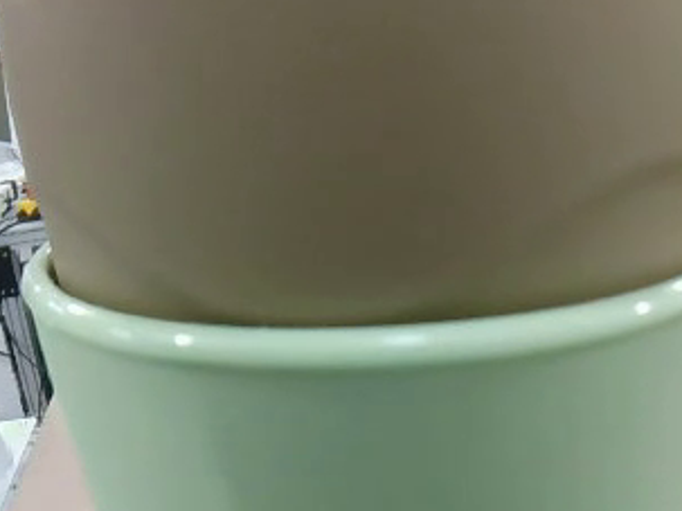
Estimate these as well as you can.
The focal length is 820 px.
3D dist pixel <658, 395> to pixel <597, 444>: 0.7 centimeters
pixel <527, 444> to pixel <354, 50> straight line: 3.2 centimeters
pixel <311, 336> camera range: 5.9 centimeters
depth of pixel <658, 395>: 6.4 centimeters
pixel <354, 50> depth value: 5.4 centimeters
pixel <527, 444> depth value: 6.1 centimeters
